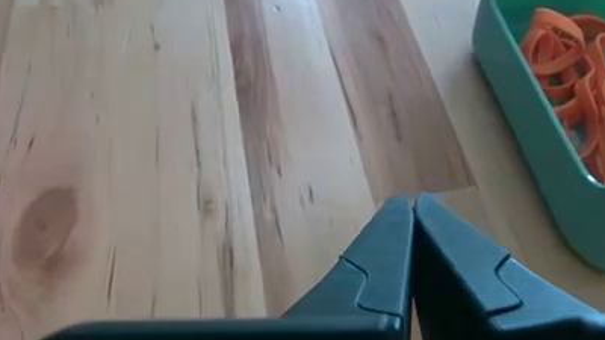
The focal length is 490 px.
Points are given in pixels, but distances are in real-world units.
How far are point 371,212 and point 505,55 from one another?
0.272 ft

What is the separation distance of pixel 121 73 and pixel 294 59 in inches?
2.78

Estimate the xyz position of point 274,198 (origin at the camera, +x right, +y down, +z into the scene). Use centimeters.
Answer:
(-0.9, 1.0, 18.2)

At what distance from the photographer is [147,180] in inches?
7.21

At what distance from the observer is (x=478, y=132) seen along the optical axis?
0.668 ft

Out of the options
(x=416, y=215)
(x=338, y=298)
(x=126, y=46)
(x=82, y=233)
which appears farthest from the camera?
(x=126, y=46)

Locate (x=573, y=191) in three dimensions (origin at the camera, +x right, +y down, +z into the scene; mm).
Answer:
(92, 8, 158)

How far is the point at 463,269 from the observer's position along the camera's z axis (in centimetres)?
6.9

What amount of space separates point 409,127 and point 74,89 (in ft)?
0.437

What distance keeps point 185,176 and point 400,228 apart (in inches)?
4.59

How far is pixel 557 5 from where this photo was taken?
0.230 m

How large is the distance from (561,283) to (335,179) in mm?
91

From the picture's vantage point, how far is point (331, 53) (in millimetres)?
222

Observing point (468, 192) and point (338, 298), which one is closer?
point (338, 298)

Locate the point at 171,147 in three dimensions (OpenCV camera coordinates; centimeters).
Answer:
(-4.8, -0.9, 19.1)

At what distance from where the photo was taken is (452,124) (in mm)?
205

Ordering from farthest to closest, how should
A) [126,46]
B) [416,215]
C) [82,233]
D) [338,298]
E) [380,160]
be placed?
1. [126,46]
2. [380,160]
3. [82,233]
4. [416,215]
5. [338,298]

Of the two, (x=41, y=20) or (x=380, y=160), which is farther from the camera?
(x=41, y=20)

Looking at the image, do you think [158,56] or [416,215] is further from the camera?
[158,56]

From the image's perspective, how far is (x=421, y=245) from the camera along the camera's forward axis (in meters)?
0.083

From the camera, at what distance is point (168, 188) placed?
0.598ft

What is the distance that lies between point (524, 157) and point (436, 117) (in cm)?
4.1

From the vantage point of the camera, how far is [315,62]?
218 mm
